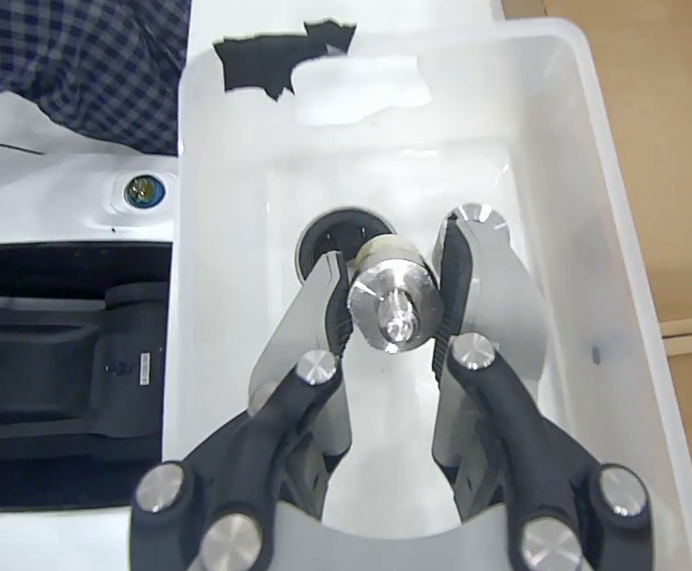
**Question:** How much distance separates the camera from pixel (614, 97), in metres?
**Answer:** It's roughly 0.269 m from the lens.

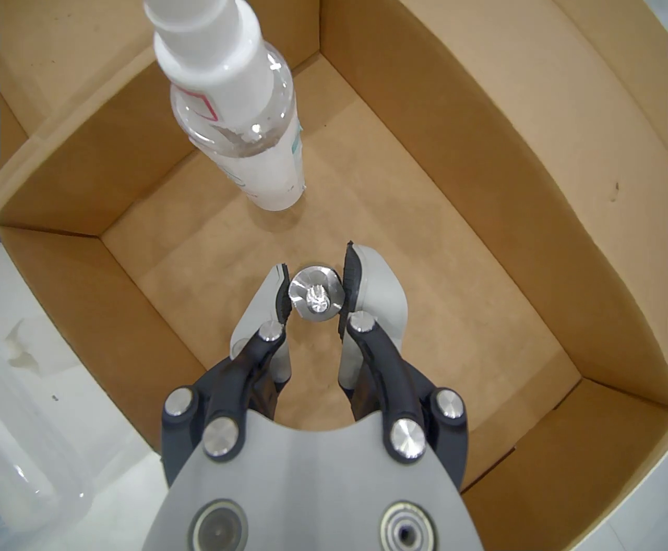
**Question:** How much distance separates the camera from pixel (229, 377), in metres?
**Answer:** It's roughly 0.071 m from the lens.

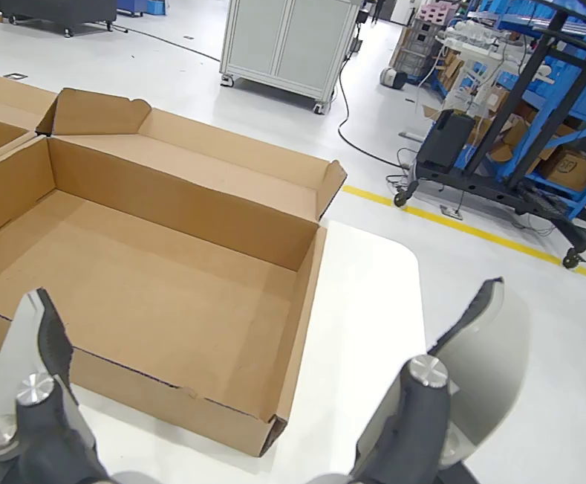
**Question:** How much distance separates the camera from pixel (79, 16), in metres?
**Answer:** It's roughly 2.889 m from the lens.

